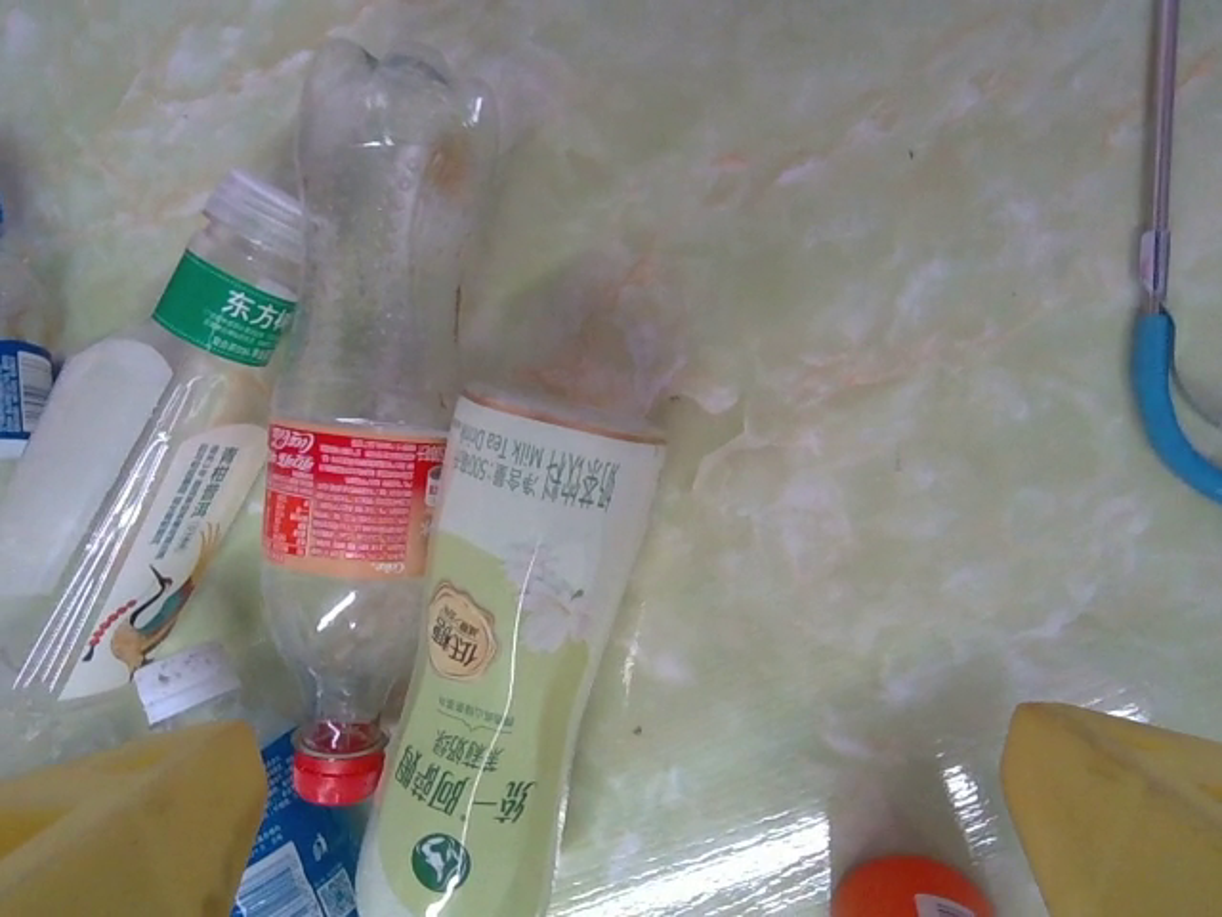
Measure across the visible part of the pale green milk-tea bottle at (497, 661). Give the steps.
Physical size ≈ 5.1 cm
Endpoints: (422, 646), (592, 682)
Apparent size = sqrt((592 - 422)^2 + (682 - 646)^2) = 174 px
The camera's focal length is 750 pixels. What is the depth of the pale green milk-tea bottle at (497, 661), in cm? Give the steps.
Distance = focal length * physical size / apparent size = 750 * 5.1 / 174 = 22.0 cm
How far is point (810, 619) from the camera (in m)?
0.244
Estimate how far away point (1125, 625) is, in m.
0.218
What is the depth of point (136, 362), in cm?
25.1
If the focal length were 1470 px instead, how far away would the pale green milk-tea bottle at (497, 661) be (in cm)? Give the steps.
Distance = focal length * physical size / apparent size = 1470 * 5.1 / 174 = 43.1 cm
